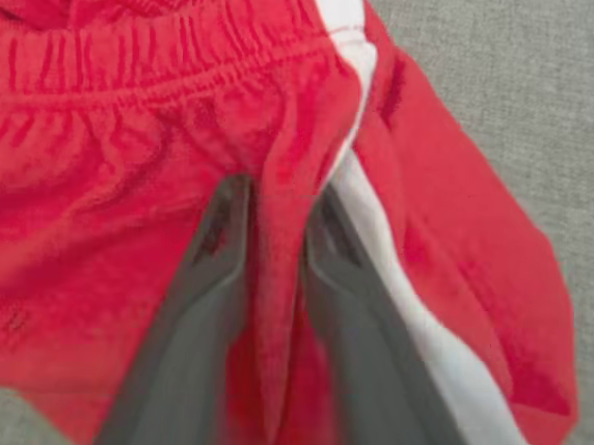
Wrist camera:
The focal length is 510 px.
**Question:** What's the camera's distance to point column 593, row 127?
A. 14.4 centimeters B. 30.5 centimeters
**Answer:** A

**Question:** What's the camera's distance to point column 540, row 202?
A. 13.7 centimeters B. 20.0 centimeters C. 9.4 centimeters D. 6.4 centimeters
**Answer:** A

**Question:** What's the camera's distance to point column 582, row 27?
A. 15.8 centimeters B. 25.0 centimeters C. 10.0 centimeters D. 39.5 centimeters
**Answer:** A

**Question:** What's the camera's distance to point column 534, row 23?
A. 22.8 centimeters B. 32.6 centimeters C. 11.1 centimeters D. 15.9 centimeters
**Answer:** D

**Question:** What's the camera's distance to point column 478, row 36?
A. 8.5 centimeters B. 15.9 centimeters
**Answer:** B

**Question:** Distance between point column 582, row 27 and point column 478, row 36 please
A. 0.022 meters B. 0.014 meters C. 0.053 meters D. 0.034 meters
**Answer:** D

